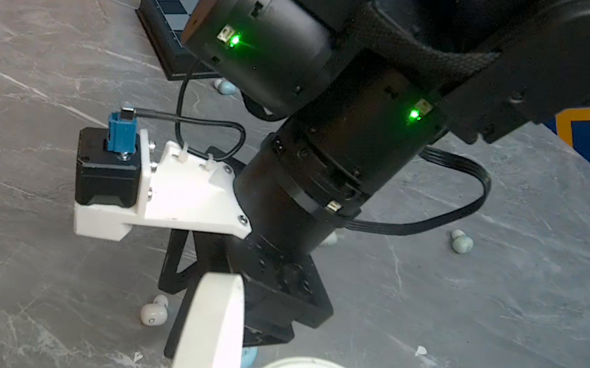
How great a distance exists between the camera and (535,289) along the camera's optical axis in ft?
1.816

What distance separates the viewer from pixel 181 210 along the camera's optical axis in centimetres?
22.4

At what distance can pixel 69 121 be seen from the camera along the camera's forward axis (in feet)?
1.430

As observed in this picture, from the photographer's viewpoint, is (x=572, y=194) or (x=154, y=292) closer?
(x=154, y=292)

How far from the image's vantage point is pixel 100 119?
1.503ft

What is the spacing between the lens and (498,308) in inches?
20.29

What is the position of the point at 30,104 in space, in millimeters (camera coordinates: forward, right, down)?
(429, -287, -81)

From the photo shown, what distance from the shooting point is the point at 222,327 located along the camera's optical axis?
9.8 cm

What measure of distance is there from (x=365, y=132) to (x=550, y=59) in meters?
0.069

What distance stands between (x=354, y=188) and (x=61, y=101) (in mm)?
367

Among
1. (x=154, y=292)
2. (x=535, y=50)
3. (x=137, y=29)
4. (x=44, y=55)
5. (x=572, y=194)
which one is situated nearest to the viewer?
(x=535, y=50)

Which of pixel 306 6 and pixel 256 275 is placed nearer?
pixel 306 6

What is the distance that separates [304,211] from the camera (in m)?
0.236

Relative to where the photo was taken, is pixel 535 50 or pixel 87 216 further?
pixel 87 216

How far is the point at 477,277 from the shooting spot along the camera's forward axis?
533 mm

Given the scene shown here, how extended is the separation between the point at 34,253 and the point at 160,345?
12.8 cm

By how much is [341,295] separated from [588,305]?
0.280 m

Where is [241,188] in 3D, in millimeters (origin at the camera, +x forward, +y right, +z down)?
(246, -31, 2)

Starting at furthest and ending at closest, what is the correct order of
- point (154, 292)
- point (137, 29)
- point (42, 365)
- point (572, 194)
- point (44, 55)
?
point (572, 194) > point (137, 29) > point (44, 55) > point (154, 292) > point (42, 365)

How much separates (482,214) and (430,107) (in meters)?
0.423

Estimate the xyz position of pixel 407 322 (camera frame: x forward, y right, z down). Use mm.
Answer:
(457, 93, 115)

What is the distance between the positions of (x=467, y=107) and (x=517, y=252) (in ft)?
1.424

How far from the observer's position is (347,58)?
7.84 inches
